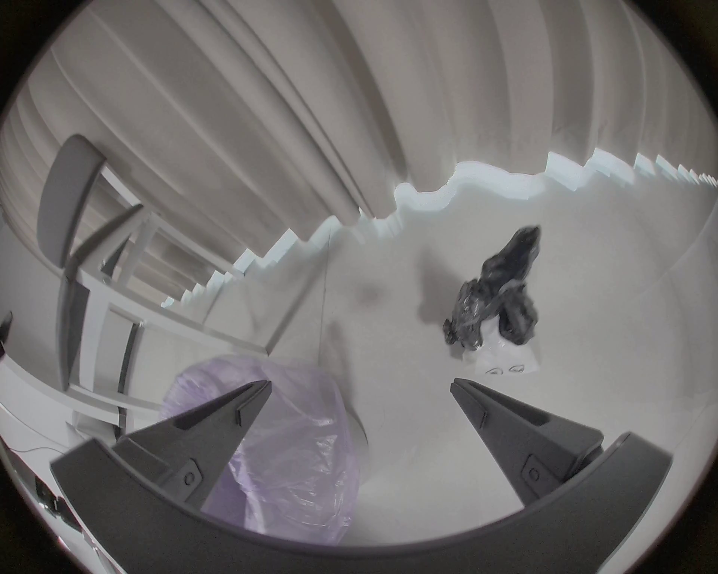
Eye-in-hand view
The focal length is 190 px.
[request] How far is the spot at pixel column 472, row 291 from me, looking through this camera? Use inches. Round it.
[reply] ~8 in
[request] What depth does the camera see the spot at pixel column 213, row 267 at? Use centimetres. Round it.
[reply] ~64 cm
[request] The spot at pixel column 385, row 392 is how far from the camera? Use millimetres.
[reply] ~295 mm
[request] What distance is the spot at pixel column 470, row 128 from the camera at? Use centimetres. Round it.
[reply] ~32 cm
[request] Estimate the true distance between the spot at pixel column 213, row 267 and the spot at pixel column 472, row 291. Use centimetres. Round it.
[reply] ~82 cm
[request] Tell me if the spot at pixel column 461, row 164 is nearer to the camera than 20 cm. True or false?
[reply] false
